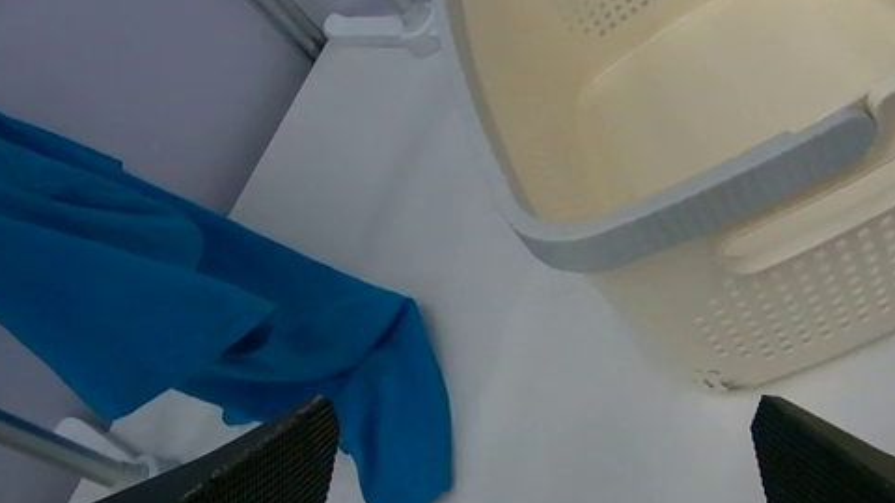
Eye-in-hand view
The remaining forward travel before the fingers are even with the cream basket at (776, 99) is 37.3 centimeters.
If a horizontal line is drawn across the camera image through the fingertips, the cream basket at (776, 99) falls above it.
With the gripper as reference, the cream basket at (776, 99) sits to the right.
